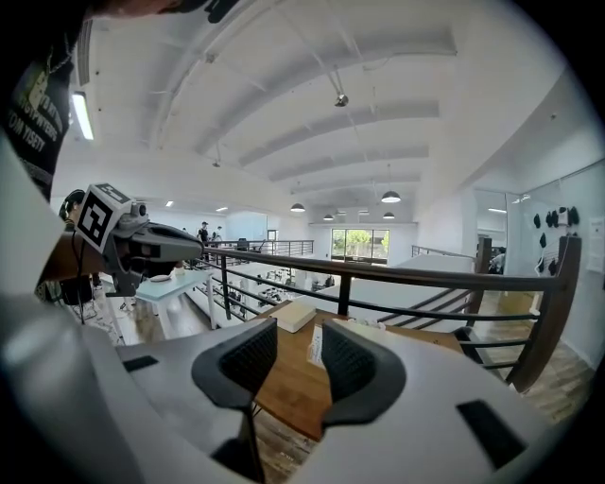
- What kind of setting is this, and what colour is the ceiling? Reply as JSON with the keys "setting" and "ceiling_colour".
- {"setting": "indoors", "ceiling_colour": "white"}
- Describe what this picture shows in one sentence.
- A wide-angle view from a gripper with dark padded fingers shows a wooden surface beside a railing in a large white room, with another device bearing a black-and-white marker cube on the left.
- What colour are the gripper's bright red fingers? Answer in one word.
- Black
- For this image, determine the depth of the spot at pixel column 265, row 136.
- approximately 3.11 metres
